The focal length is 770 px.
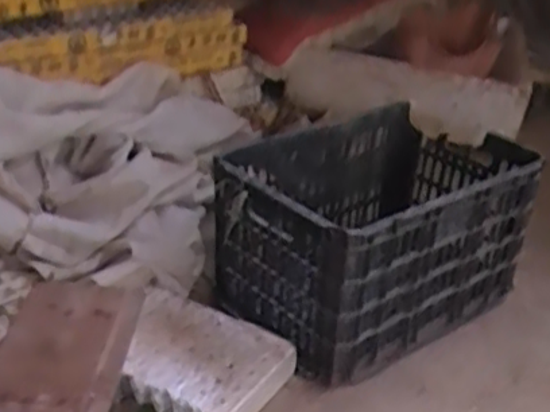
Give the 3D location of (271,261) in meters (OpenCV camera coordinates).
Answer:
(-0.006, 0.097, 1.321)

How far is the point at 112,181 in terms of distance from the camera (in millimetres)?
1627

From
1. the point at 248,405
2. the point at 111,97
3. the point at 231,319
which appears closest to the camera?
the point at 248,405

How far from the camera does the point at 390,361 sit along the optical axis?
4.245 feet

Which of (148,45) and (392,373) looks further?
(148,45)

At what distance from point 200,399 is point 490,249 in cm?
59.0

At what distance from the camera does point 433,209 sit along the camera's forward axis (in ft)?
3.88

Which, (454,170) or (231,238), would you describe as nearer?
(231,238)

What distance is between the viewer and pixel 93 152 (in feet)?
5.88

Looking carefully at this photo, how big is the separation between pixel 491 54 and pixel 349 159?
31.66 inches

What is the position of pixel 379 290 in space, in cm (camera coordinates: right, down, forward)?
(16.3, 13.1, 119.2)

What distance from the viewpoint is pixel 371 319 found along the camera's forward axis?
1.21 metres

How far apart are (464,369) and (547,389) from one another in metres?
0.13

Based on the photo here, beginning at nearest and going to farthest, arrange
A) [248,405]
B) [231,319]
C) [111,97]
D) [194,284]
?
[248,405], [231,319], [194,284], [111,97]

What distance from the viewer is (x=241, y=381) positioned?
1169mm

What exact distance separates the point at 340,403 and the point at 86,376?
1.375 feet

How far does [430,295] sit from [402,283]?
101 mm

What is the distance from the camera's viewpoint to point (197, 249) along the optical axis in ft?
5.05

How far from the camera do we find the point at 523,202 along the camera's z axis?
1371 millimetres

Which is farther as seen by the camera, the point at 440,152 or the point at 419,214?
the point at 440,152

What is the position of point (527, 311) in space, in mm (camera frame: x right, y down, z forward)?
(476, 199, 1443)

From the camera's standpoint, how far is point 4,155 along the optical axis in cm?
152.0

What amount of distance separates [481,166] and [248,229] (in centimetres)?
52.2
